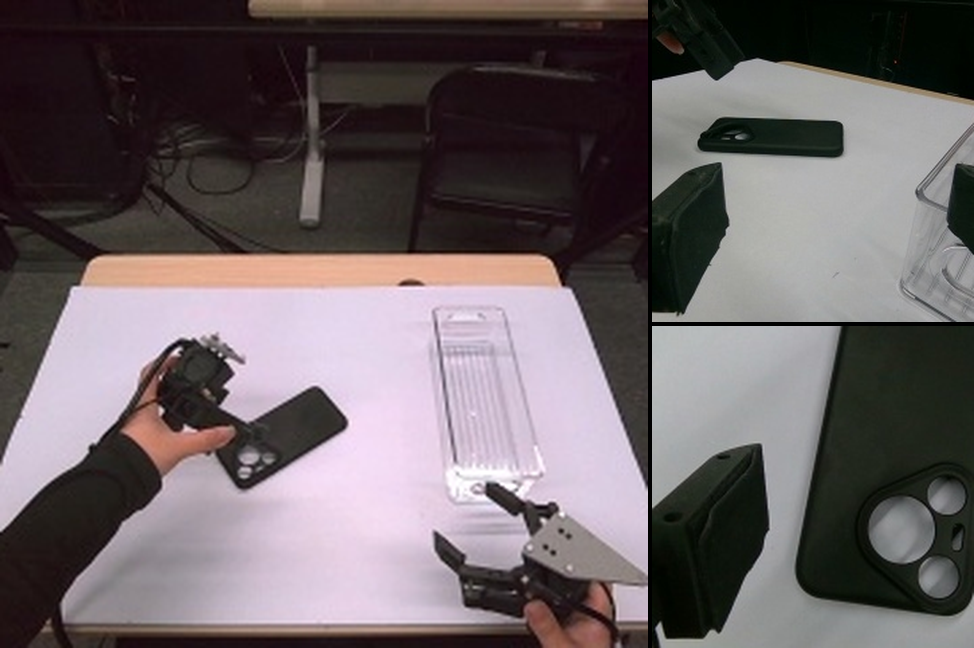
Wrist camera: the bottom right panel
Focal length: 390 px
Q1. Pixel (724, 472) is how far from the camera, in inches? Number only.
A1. 3.5

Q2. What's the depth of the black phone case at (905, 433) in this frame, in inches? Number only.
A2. 6.9

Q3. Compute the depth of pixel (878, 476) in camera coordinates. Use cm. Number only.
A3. 17.3

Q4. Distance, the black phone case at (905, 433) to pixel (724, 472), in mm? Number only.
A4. 108

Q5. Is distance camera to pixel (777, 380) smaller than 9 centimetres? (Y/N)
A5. N.

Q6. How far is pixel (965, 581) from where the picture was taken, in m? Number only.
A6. 0.163

